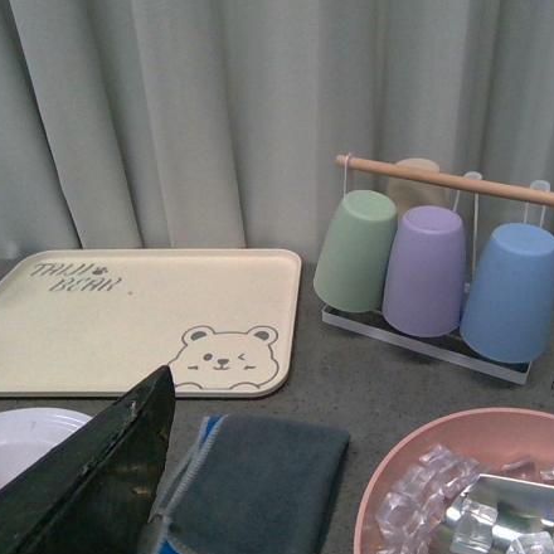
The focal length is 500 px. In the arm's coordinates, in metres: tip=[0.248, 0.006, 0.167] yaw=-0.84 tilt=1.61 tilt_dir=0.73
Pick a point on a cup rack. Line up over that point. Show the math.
Cup rack: pixel (467, 184)
Spot straight below the gripper: below the picture
Offset right in the picture ≈ 0.122 m
Offset up in the picture ≈ 0.390 m
Picture right, in the arm's axes = (cos(yaw), sin(yaw)) = (cos(-0.84), sin(-0.84)) = (0.667, -0.745)
Picture up, in the arm's axes = (-sin(yaw), cos(yaw)) = (0.745, 0.667)
Move = offset right × picture right + offset up × picture up = 0.122 × (0.667, -0.745) + 0.390 × (0.745, 0.667) = (0.372, 0.169) m
Target = tip + move = (0.248, 0.006) + (0.372, 0.169) = (0.620, 0.175) m
Distance to move = √(0.372² + 0.169²) = 0.409 m
Already lined up (within 0.02 m)? 0.409 ≥ 0.02, so no
